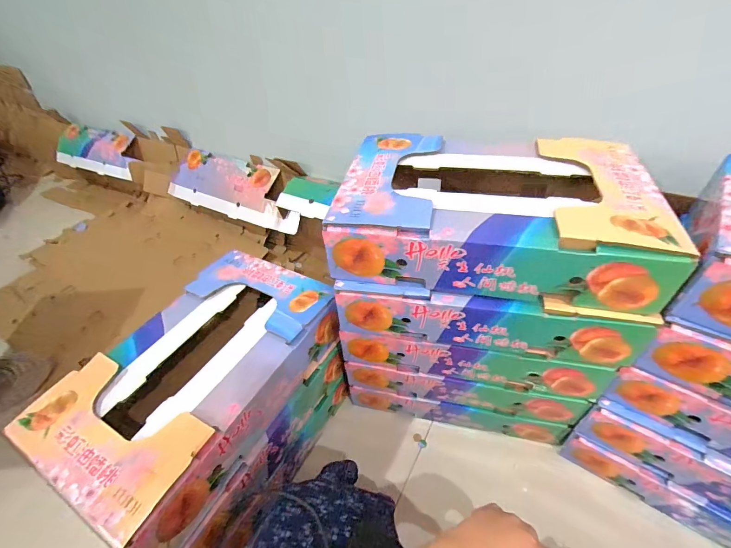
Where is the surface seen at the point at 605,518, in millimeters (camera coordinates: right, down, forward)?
(387, 395, 573)

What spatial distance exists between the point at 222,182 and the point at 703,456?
3.931 feet

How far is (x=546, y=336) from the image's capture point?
46.4 cm

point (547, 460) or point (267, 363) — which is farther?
point (547, 460)

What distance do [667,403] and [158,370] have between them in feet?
2.319

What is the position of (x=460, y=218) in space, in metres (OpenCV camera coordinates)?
(0.113, -0.066, 0.421)

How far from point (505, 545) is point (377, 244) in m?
0.360

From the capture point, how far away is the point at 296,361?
0.532m

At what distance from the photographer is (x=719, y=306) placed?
36.8 cm

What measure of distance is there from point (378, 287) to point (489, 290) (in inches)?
5.56

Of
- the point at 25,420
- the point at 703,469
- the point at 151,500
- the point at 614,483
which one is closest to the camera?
the point at 151,500

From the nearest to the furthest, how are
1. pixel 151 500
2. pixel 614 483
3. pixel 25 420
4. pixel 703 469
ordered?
pixel 151 500 < pixel 25 420 < pixel 703 469 < pixel 614 483

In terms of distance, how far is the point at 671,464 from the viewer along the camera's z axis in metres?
0.520

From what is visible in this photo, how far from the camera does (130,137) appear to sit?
4.351 feet

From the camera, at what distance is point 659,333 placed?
16.63 inches

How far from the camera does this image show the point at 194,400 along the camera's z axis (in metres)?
0.465

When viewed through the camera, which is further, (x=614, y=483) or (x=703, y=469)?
(x=614, y=483)

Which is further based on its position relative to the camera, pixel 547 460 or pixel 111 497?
pixel 547 460

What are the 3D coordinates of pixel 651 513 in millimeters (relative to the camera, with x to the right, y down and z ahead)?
(458, 384, 569)

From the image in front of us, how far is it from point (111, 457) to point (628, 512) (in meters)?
0.754

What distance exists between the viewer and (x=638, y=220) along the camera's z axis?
0.388 metres

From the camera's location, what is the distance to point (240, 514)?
0.513 metres

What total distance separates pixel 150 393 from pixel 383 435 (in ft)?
1.375
